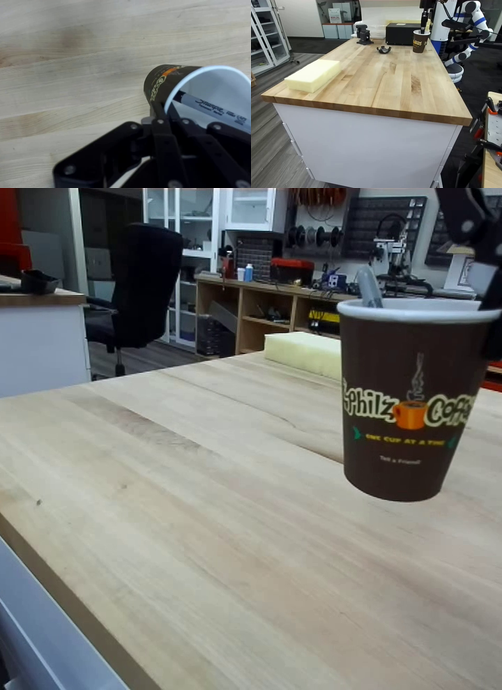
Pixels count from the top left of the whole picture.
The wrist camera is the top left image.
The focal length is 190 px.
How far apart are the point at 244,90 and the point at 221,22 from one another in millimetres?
186

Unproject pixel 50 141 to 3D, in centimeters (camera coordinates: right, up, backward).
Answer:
(-13.9, -8.8, -35.6)

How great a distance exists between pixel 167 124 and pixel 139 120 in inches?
9.27

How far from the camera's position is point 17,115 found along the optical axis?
332 millimetres

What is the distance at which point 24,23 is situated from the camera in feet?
0.927

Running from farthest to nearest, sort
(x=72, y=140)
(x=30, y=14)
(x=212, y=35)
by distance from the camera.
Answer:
(x=72, y=140)
(x=212, y=35)
(x=30, y=14)

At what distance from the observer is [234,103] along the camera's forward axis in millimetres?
184

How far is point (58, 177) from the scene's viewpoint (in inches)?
3.12

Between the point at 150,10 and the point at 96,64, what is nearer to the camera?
the point at 150,10

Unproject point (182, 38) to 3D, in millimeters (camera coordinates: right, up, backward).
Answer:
(92, 91, -311)

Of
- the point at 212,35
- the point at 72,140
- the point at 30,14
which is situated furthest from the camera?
the point at 72,140

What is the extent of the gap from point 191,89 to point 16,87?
0.271 metres

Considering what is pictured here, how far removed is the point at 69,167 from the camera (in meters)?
0.086

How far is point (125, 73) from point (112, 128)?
10.7 centimetres

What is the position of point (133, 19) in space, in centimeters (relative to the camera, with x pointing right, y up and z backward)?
(1.3, 11.5, -29.5)

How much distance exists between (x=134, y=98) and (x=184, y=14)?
158 millimetres

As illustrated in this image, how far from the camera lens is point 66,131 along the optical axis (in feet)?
1.155

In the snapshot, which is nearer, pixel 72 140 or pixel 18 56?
pixel 18 56

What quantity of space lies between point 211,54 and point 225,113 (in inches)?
7.36

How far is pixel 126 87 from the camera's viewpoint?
1.091 feet

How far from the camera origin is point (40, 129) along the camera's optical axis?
0.345 m

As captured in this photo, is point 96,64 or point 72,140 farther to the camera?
point 72,140

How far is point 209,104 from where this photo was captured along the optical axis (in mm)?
184
